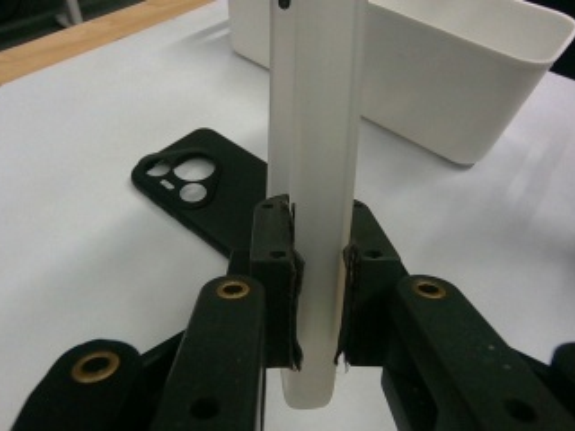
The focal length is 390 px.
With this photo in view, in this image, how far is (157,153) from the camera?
0.897 feet

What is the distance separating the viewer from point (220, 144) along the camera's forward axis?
0.958 ft

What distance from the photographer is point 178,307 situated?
0.21 meters

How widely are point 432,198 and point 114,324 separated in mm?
228

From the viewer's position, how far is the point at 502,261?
26.0 cm

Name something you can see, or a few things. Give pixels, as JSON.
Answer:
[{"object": "frosted case", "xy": [315, 180]}]

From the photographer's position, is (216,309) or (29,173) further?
(29,173)

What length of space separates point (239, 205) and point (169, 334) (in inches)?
3.62

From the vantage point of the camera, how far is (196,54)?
1.288 feet

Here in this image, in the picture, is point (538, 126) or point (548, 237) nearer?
point (548, 237)

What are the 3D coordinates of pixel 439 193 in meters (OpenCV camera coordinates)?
(0.113, -0.017, 0.296)

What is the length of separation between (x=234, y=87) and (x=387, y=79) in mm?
139

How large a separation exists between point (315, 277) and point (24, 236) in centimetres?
23.1

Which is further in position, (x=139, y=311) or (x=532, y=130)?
(x=532, y=130)

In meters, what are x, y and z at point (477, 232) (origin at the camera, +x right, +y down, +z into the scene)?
(0.130, 0.012, 0.274)

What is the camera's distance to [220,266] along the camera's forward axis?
23.5 centimetres

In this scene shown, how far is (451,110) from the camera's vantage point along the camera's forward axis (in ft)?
0.94

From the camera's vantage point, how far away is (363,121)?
0.34 meters
